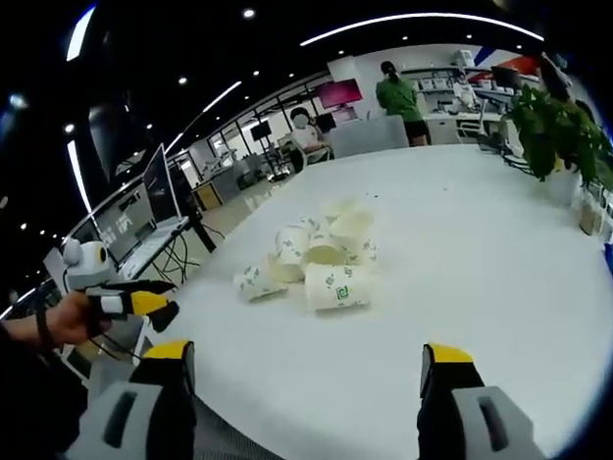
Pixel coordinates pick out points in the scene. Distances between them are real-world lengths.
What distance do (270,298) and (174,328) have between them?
272 millimetres

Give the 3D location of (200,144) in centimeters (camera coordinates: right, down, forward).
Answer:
(-317.3, -264.1, 527.3)

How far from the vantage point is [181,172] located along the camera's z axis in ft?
15.811

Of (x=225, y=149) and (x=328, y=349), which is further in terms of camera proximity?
(x=225, y=149)

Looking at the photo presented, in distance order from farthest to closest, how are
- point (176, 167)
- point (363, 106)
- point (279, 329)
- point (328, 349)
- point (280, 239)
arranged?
point (176, 167) > point (363, 106) > point (280, 239) > point (279, 329) > point (328, 349)

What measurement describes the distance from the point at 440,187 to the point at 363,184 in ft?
0.855

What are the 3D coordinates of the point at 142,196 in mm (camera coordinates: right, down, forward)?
(-4261, -976, 4096)

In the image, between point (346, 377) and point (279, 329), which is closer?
point (346, 377)

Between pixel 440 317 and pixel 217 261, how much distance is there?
1.920ft

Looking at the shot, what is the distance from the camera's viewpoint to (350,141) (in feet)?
3.579

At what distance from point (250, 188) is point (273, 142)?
1.388 metres

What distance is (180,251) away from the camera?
3179 millimetres

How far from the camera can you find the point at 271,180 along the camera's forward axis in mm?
4755

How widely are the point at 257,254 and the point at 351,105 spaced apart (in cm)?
295.1

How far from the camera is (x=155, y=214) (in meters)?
0.654

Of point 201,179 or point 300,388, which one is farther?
point 201,179

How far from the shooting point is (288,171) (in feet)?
15.545

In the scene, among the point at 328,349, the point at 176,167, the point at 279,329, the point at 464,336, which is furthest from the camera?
the point at 176,167

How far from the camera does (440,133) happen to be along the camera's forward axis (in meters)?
1.960

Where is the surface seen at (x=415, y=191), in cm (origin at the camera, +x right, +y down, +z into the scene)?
(29.7, -11.0, 50.3)

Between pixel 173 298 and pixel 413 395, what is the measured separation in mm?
623

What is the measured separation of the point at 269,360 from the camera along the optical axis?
247mm

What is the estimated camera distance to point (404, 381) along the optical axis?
161mm
